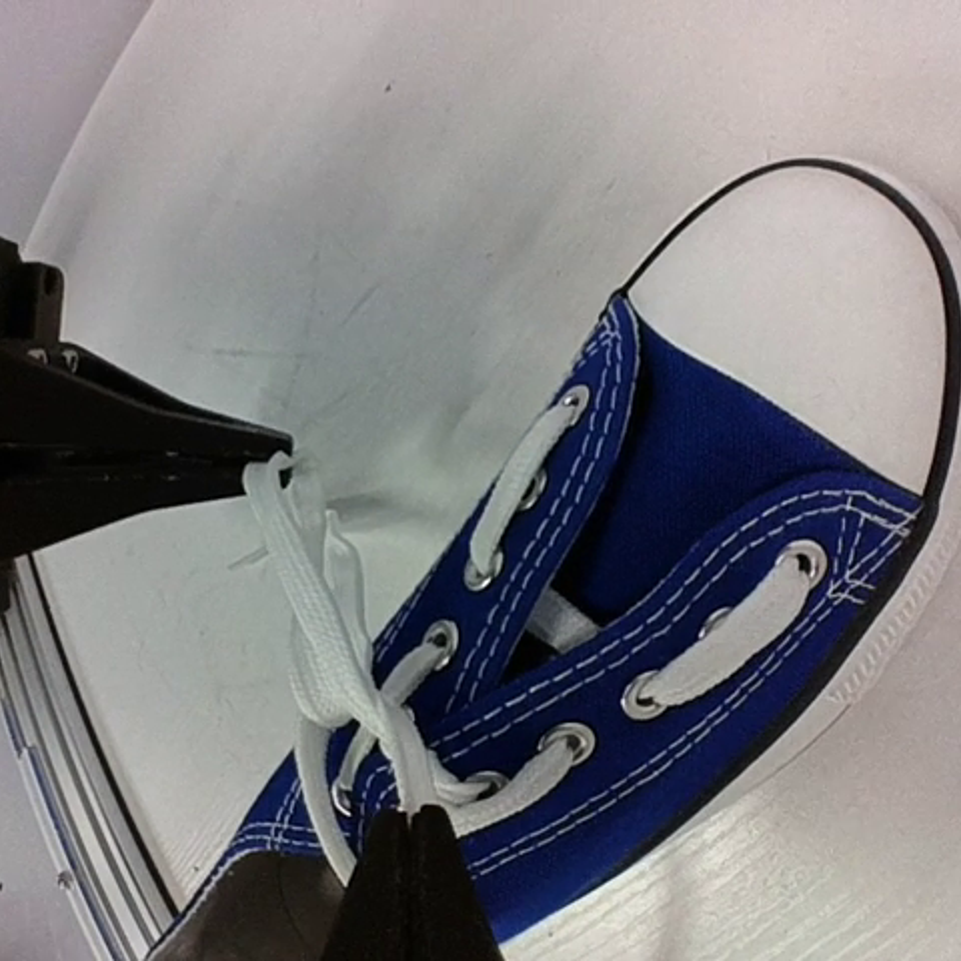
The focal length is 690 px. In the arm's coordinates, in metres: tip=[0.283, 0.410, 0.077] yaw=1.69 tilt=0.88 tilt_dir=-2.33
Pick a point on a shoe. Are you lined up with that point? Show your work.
Shoe: pixel (711, 541)
Where the gripper would land if lowered vertically: (495, 798)
Gap right in the image ≈ 0.034 m
Gap up in the image ≈ 0.043 m
Image right, in the arm's axes = (cos(yaw), sin(yaw)) = (cos(1.69), sin(1.69)) = (-0.119, 0.993)
Image up, in the arm's axes = (-sin(yaw), cos(yaw)) = (-0.993, -0.119)
Move = gap right · image right + gap up · image up = 0.034 · (-0.119, 0.993) + 0.043 · (-0.993, -0.119) = (-0.047, 0.029) m
Goal = tip + move = (0.283, 0.410) + (-0.047, 0.029) = (0.236, 0.439) m
Length of the move = √((-0.047)² + 0.029²) = 0.055 m
Lined up (within 0.02 m)? 0.055 ≥ 0.02, so no
